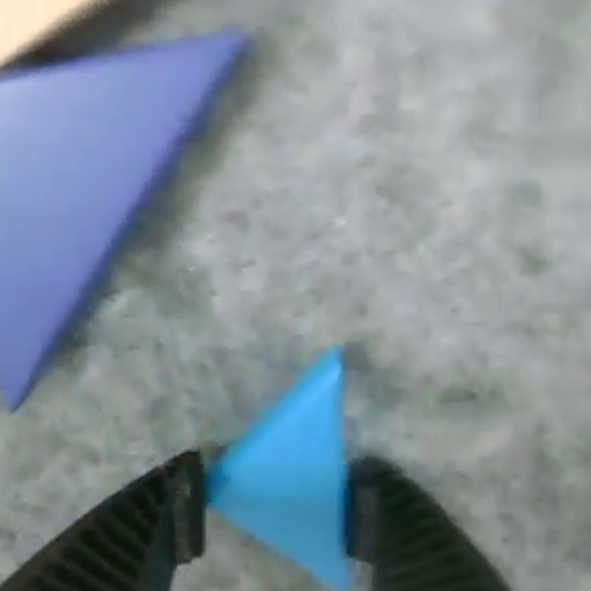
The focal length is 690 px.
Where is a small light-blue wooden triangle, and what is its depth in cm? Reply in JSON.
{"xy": [295, 458], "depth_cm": 11.0}
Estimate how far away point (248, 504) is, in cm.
11.4
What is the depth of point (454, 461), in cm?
12.0
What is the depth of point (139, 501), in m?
0.11
